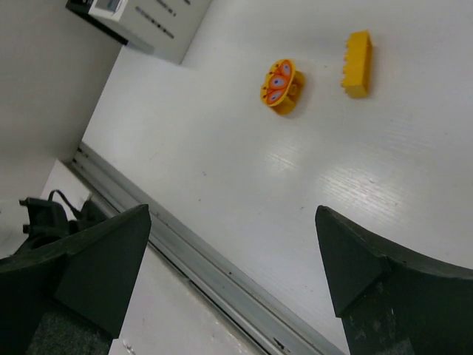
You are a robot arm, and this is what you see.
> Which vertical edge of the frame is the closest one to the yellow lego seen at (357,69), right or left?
right
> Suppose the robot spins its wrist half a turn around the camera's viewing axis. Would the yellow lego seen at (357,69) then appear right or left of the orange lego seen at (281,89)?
left
